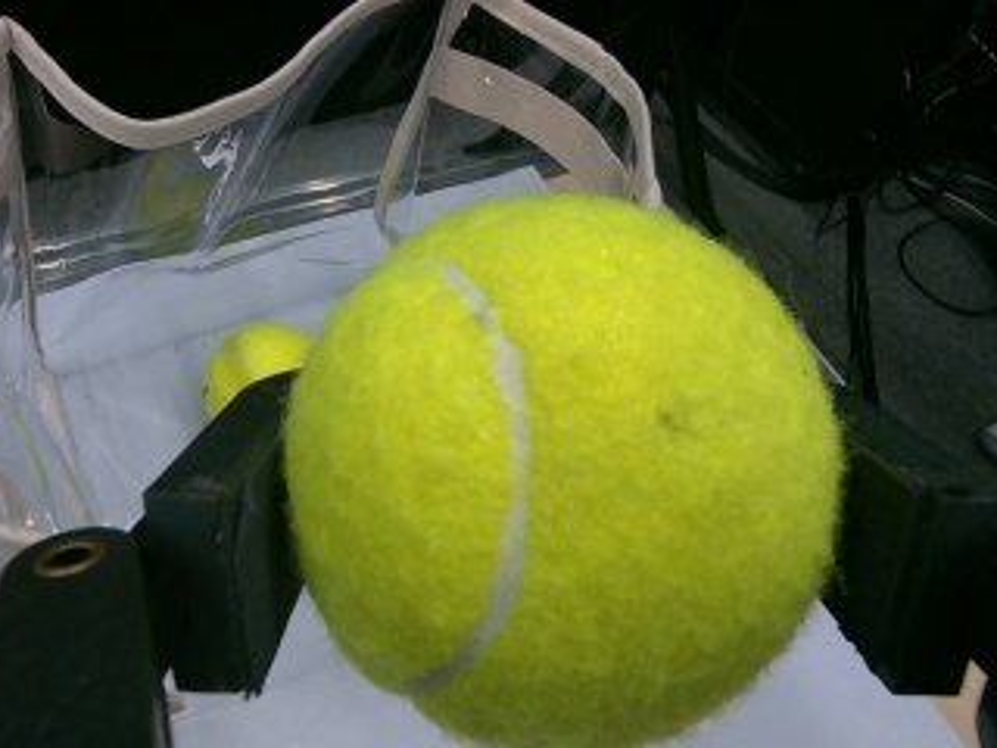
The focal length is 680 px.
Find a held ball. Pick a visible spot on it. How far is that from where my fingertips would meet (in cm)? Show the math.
Where the fingertips would meet: pixel (537, 425), depth ≈ 11.2 cm
Held ball: pixel (247, 363), depth ≈ 32.7 cm
Ahead = object depth - fingertip depth = 32.7 - 11.2 = 21.5 cm
Right of the fingertips ≈ -12.3 cm
Down from the fingertips ≈ -1.4 cm
Total distance = sqrt(ahead^2 + right^2 + down^2) = sqrt(21.5^2 + (-12.3)^2 + (-1.4)^2) = 24.8 cm
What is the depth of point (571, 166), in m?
0.32
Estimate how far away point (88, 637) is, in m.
0.06
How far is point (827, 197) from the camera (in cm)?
157.2
